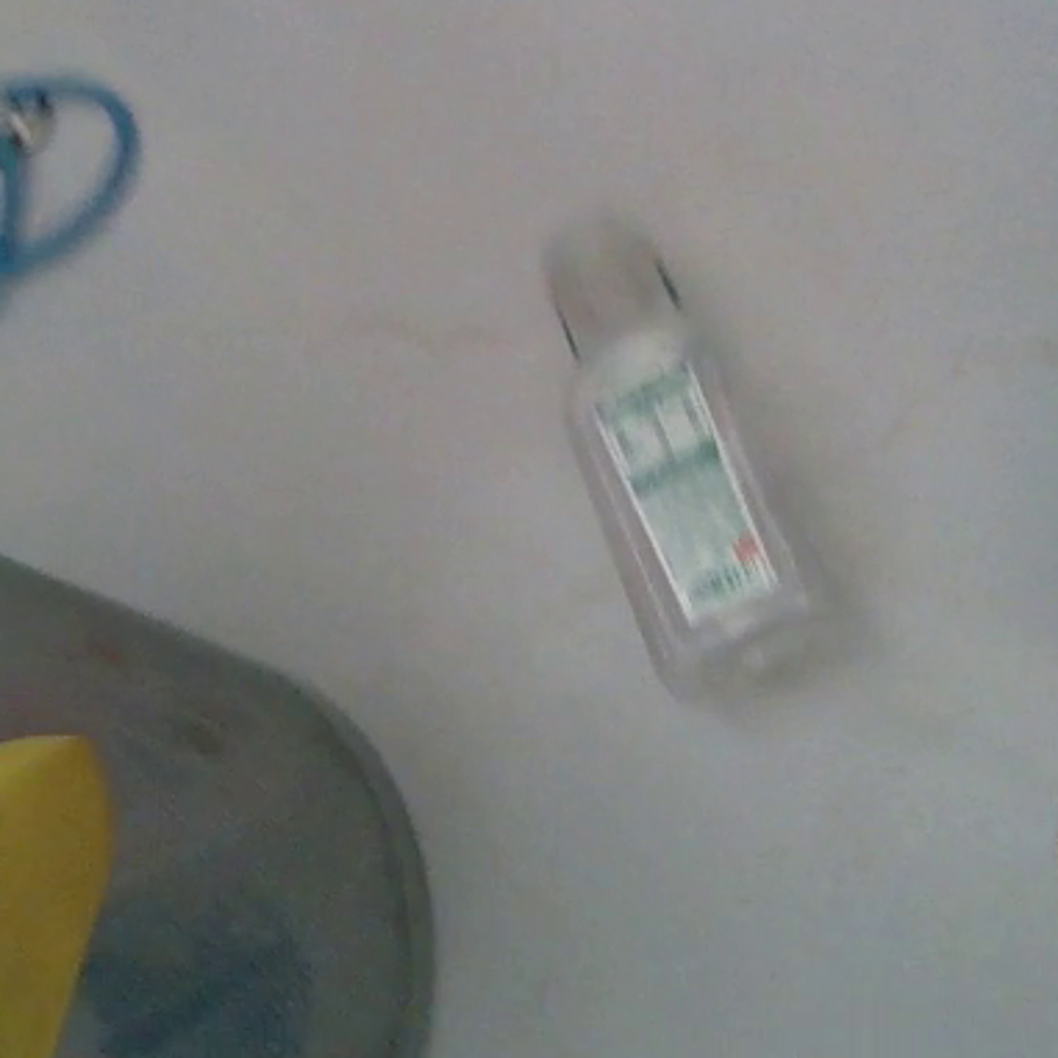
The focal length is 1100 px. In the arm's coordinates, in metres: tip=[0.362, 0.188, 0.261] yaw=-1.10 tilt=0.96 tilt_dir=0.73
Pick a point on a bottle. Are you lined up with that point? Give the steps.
Bottle: pixel (723, 601)
Spot straight below the gripper: (884, 890)
Error right in the image ~ -0.029 m
Error up in the image ~ 0.071 m
Image right, in the arm's axes = (cos(yaw), sin(yaw)) = (cos(-1.10), sin(-1.10)) = (0.454, -0.891)
Image up, in the arm's axes = (-sin(yaw), cos(yaw)) = (0.891, 0.454)
Move = error right * image right + error up * image up = -0.029 * (0.454, -0.891) + 0.071 * (0.891, 0.454) = (0.050, 0.058) m
New position = tip + move = (0.362, 0.188) + (0.050, 0.058) = (0.412, 0.246) m
Distance to move = sqrt(0.050**2 + 0.058**2) = 0.077 m
Lined up (within 0.02 m)? 0.077 >= 0.02, so no
